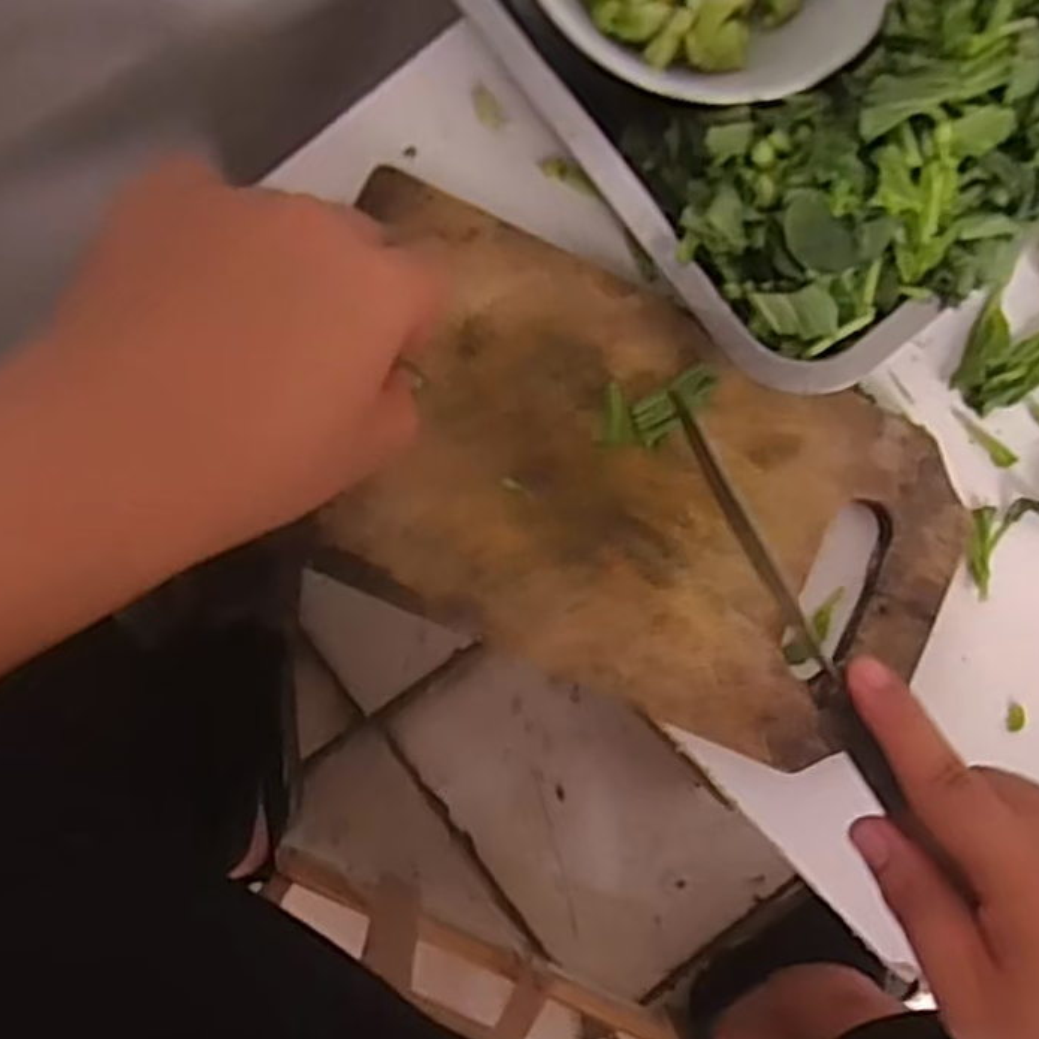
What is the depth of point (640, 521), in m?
0.408
